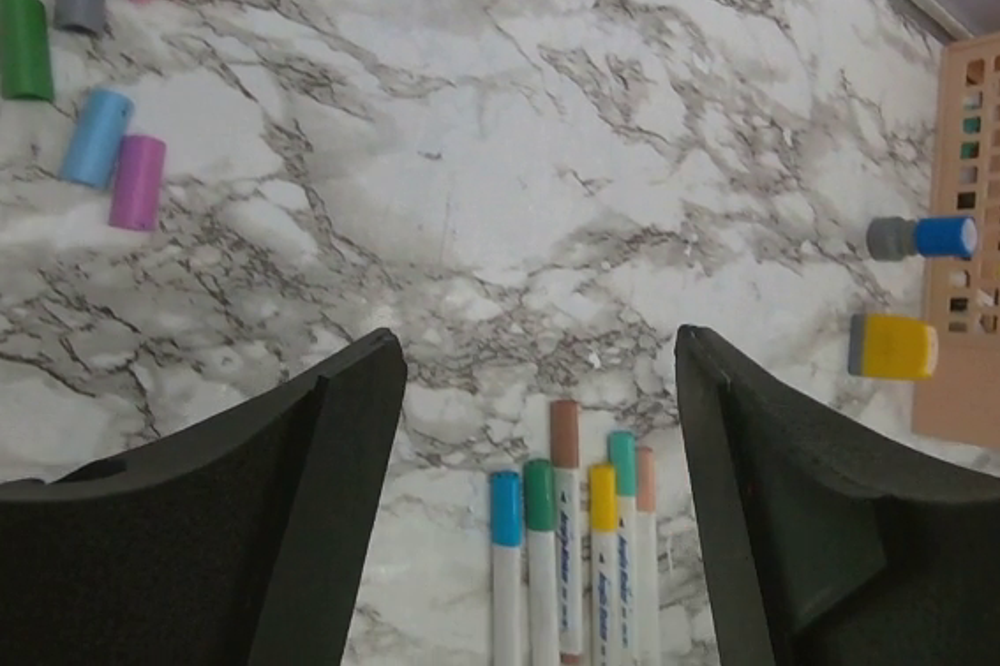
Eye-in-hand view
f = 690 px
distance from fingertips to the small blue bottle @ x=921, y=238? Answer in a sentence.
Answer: The gap between the jaw tips and the small blue bottle @ x=921, y=238 is about 40.2 centimetres.
